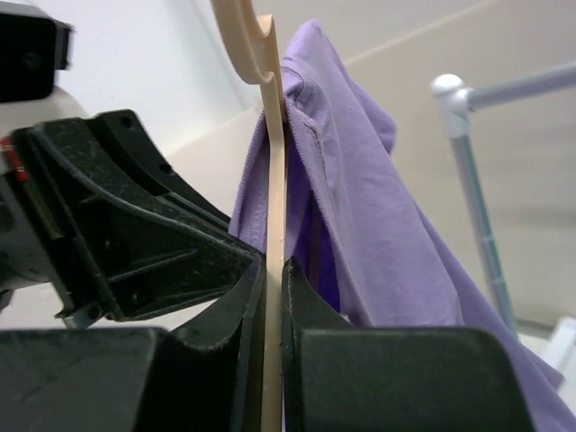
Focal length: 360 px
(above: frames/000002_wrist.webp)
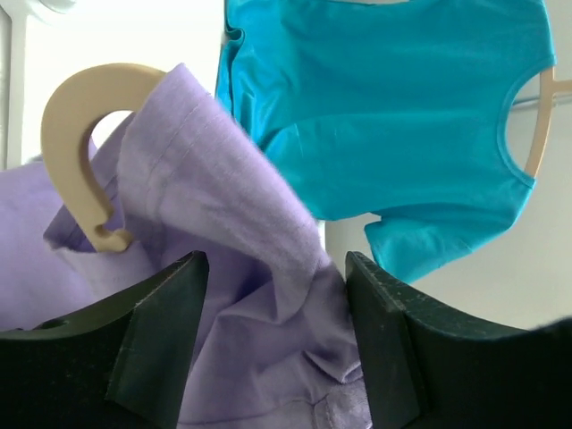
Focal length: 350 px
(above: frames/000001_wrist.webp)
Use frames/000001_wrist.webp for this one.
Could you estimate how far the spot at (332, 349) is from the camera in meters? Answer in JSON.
{"answer_m": 0.139}

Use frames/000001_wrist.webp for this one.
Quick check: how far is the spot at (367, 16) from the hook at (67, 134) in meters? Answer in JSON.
{"answer_m": 0.572}

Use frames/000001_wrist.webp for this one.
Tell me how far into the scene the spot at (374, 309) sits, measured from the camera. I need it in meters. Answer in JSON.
{"answer_m": 0.104}

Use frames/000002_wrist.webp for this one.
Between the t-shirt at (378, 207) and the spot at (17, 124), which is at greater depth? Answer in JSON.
{"answer": "t-shirt at (378, 207)"}

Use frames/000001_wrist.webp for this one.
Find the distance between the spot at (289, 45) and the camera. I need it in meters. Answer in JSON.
{"answer_m": 0.606}

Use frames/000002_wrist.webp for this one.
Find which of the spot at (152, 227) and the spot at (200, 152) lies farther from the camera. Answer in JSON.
{"answer": "spot at (200, 152)"}

